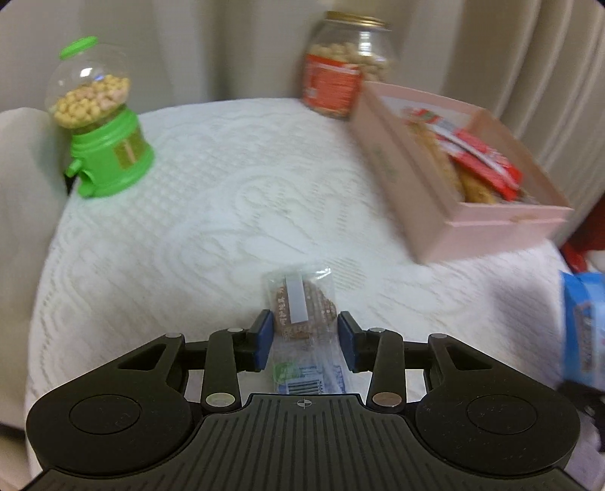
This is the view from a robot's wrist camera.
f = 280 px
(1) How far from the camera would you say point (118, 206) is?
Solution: It's 0.205 m away.
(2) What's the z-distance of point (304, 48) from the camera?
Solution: Roughly 0.310 m from the viewpoint.
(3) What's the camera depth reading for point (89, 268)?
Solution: Around 0.166 m.
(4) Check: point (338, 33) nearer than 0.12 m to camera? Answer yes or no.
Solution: no
